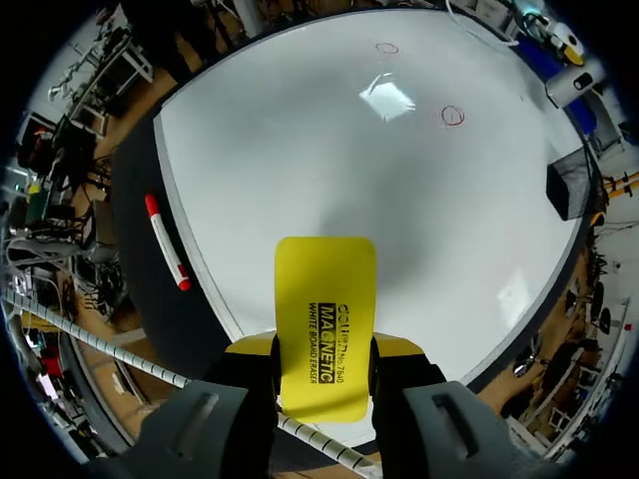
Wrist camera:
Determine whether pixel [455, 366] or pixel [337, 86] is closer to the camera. pixel [455, 366]
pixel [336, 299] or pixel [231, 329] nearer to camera pixel [336, 299]
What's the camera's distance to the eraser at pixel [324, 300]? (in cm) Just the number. 8.8
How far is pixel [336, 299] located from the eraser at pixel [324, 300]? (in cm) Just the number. 0.5
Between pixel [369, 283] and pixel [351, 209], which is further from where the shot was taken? pixel [351, 209]
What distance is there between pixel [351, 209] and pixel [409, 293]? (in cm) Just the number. 9.4
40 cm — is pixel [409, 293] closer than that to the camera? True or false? True
